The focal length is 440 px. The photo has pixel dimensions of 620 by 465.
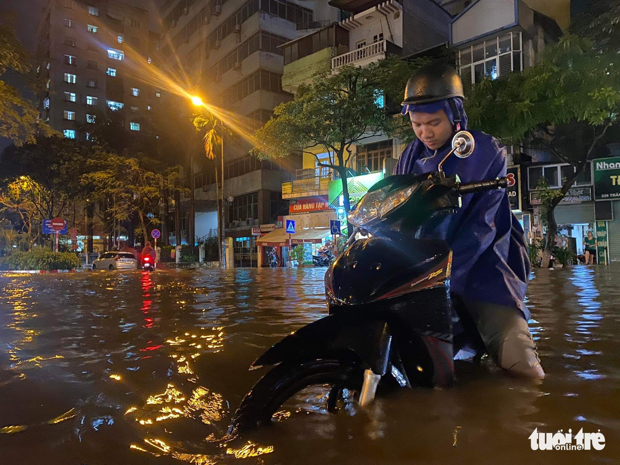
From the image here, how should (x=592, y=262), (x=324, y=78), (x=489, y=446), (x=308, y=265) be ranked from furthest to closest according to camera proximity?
(x=308, y=265) → (x=324, y=78) → (x=592, y=262) → (x=489, y=446)

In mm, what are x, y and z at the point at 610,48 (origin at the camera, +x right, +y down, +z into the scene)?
(11041, -6780, 16297)

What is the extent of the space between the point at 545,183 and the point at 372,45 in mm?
12806

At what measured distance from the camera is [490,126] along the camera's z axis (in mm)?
14789

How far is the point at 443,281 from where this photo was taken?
5.93 feet

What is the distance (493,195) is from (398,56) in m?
24.2

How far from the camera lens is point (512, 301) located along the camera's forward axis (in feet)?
6.77

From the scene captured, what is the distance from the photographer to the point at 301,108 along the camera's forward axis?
22984mm

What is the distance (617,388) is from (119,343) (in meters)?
3.32

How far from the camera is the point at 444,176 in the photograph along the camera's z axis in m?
1.79

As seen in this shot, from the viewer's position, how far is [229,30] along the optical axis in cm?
3922

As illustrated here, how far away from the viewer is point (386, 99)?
953 inches

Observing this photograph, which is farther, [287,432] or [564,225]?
[564,225]

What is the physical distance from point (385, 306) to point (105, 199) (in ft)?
129

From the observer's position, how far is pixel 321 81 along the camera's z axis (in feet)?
74.5

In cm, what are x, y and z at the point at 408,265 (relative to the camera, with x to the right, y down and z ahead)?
(40, 13, 180)

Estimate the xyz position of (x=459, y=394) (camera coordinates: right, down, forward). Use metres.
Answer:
(0.69, 0.75, 2.06)

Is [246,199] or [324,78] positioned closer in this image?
[324,78]

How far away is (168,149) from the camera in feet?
117

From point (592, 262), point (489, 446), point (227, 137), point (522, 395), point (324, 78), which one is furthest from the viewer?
point (227, 137)

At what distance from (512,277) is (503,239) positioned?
19 centimetres

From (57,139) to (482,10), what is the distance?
3180 centimetres

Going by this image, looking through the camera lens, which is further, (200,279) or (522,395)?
(200,279)
